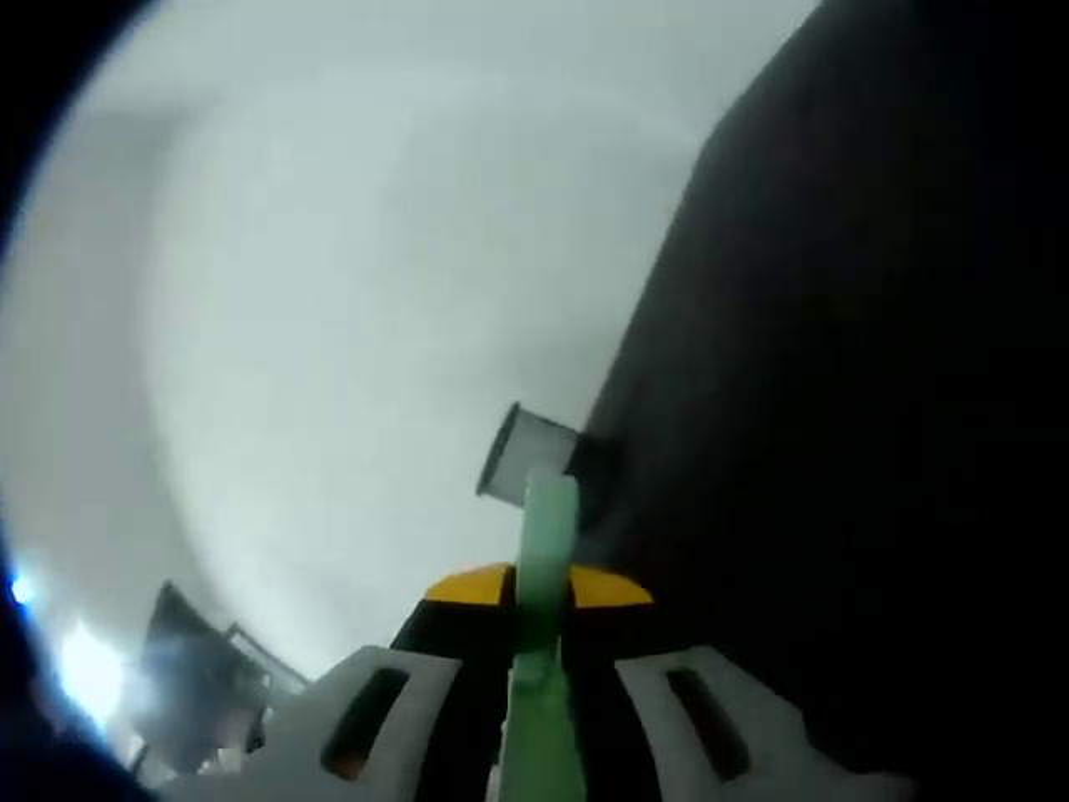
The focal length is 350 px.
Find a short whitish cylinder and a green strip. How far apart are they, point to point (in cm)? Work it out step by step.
Short whitish cylinder: at (531, 451), depth ≈ 27.6 cm
Green strip: at (547, 669), depth ≈ 8.1 cm
Gap in the image plane ≈ 4.0 cm
Depth gap = 27.6 - 8.1 = 19.5 cm
Distance = √(gap in the image plane² + depth gap²) = √(4.0² + 19.5²) = 19.9 cm
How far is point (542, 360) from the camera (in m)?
0.54
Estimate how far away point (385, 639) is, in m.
0.92
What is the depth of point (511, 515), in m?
0.65
